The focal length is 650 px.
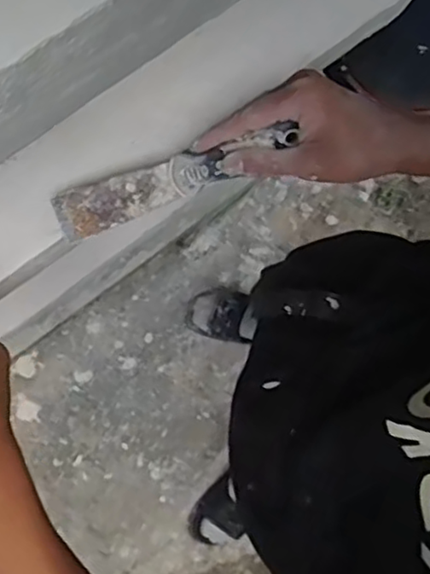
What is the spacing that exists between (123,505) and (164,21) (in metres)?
1.387

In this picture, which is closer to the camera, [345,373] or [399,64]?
[345,373]

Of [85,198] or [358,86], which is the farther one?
[358,86]

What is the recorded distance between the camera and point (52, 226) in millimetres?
469

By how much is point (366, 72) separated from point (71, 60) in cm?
120.9

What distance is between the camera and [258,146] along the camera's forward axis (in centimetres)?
44.5

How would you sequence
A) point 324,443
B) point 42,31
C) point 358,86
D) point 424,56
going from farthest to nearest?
1. point 358,86
2. point 424,56
3. point 324,443
4. point 42,31

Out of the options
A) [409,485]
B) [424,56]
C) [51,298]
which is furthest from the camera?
[424,56]

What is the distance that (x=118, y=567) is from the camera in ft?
4.885

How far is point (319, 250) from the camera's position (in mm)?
644

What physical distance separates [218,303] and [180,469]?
0.368m

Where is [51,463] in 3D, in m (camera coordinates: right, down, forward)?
(-0.360, 0.379, 1.486)

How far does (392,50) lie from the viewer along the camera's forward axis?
1.204m

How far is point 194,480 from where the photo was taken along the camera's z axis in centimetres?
150.2

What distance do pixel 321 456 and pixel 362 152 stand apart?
0.206 m

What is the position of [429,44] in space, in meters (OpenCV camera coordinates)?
(0.392, -0.440, 1.144)

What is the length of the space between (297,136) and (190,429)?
3.785ft

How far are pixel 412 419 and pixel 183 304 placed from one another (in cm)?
115.8

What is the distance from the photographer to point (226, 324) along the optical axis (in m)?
1.465

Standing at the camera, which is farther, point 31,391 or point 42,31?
point 31,391

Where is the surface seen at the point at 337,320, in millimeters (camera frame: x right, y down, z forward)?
(93, 23, 514)

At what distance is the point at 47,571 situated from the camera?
1.306 ft

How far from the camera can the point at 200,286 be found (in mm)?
1527
